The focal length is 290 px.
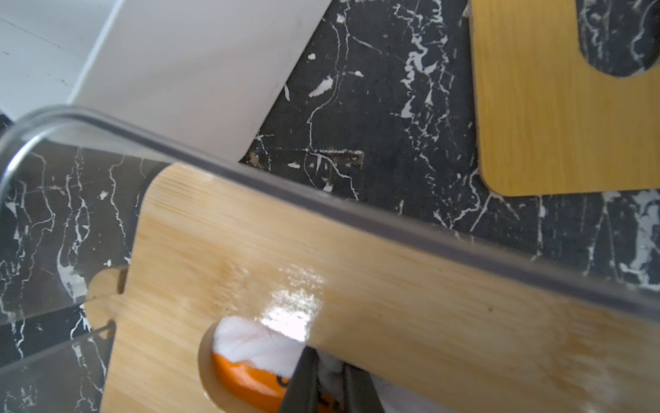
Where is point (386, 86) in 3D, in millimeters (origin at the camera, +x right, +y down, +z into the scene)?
(30, -60, 151)

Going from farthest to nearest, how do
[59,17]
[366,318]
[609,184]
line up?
[59,17] > [609,184] > [366,318]

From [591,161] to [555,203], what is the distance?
0.023 metres

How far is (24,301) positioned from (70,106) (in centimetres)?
20.8

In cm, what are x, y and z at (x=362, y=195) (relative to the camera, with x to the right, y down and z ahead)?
(1.8, -0.6, 15.3)

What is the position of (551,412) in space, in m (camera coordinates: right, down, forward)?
(0.048, 0.041, 0.063)

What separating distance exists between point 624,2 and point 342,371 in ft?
0.638

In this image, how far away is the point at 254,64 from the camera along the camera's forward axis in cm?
12.5

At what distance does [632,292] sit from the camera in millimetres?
125

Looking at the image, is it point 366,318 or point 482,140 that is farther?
point 482,140

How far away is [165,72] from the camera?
0.293 feet

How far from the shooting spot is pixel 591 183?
13.1cm

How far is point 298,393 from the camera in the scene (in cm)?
6.8

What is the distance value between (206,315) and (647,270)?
0.184 m

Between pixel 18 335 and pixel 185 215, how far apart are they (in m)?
0.221

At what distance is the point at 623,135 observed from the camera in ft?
0.421

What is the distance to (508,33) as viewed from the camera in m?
0.138

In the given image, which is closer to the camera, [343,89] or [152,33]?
[152,33]

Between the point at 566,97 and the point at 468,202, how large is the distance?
64mm

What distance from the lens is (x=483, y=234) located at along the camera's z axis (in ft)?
0.464

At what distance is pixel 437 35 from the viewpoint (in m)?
0.146

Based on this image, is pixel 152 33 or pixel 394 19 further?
pixel 394 19

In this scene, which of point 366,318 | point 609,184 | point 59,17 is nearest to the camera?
point 366,318
